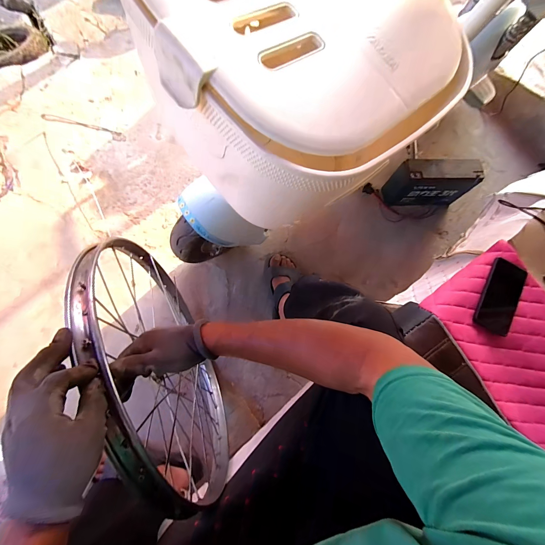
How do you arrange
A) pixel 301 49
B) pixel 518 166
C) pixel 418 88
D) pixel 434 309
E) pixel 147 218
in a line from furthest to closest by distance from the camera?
1. pixel 518 166
2. pixel 147 218
3. pixel 434 309
4. pixel 418 88
5. pixel 301 49

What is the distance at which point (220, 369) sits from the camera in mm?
825

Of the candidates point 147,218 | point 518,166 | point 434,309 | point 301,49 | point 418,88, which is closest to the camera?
point 301,49

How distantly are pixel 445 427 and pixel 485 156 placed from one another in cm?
124.5

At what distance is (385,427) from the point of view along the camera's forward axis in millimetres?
253

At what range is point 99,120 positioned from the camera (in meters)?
1.038

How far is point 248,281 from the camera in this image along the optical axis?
911 mm

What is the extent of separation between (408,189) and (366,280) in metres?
0.323

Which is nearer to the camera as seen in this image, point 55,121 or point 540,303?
point 540,303

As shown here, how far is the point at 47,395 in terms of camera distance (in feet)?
0.864

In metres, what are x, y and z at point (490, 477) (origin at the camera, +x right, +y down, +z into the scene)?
(0.134, 0.126, 0.173)

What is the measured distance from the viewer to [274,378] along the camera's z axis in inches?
32.02

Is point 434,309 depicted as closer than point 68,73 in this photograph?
Yes

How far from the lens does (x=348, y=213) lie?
979 millimetres

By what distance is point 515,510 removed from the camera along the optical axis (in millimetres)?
155

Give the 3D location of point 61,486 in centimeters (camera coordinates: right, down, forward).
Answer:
(-18.7, 18.9, 24.9)

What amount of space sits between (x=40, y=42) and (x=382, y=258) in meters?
1.637

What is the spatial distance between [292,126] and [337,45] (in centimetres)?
10.5

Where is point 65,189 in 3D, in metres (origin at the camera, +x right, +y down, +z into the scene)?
(-0.688, -0.275, 0.932)

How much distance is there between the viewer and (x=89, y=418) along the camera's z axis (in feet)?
0.939

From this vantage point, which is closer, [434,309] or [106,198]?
[434,309]

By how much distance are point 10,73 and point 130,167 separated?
25.03 inches

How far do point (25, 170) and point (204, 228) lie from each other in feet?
2.691
